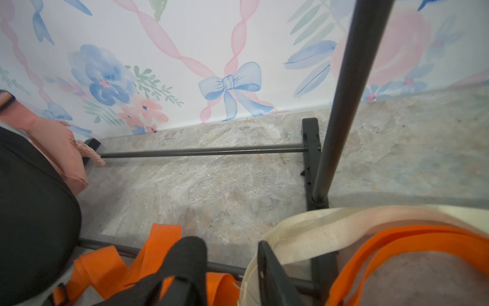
[INFO] the orange strap at [416, 238] ahead of fingertips along the gripper's pointing direction: 0.07 m
[INFO] left/right shift for the orange strap at [416, 238]: Right by 0.20 m
